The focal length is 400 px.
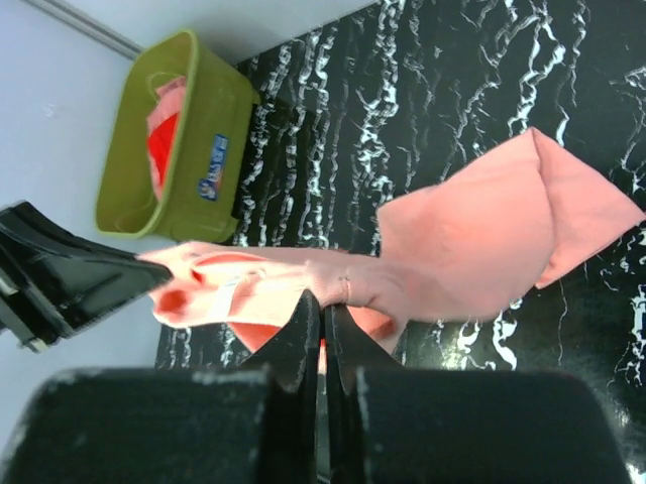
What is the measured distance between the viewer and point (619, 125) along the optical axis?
0.397 m

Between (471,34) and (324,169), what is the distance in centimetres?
28.0

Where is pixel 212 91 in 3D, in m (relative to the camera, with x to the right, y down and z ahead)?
(-0.199, -0.270, 0.682)

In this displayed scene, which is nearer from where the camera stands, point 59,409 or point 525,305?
point 59,409

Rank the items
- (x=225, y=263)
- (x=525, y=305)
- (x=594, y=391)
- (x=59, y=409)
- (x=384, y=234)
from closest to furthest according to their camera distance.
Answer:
1. (x=59, y=409)
2. (x=225, y=263)
3. (x=594, y=391)
4. (x=525, y=305)
5. (x=384, y=234)

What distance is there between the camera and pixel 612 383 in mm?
363

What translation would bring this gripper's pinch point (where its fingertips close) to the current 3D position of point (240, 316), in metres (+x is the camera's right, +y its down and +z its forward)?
(-0.047, 0.020, 0.073)

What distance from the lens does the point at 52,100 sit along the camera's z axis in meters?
0.737

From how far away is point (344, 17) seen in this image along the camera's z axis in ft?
2.240

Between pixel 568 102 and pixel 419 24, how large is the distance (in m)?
0.259

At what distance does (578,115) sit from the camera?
42.3cm

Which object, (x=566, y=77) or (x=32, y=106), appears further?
(x=32, y=106)

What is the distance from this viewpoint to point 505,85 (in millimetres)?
480

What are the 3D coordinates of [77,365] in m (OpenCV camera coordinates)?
(-0.492, 0.235, 0.770)

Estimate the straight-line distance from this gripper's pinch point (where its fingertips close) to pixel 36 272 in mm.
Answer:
238

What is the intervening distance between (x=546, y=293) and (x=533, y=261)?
1.93 inches

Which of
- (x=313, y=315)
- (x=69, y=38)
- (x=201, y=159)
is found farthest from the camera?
(x=69, y=38)

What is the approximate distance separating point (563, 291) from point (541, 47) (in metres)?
0.288

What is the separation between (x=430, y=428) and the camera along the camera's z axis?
3.1 cm

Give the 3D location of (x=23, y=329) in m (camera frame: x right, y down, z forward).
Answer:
(-0.209, 0.057, 0.269)

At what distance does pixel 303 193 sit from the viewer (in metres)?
0.664

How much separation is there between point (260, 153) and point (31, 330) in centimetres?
54.5

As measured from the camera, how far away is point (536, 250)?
388 millimetres

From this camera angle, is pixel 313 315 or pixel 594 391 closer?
pixel 313 315

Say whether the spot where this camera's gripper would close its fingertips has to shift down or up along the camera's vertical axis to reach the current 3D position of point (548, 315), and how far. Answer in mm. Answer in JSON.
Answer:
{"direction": "down", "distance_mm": 52}

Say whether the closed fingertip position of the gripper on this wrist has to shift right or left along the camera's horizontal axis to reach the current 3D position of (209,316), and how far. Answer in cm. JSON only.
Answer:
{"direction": "left", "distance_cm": 6.7}

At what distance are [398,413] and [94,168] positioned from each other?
918mm
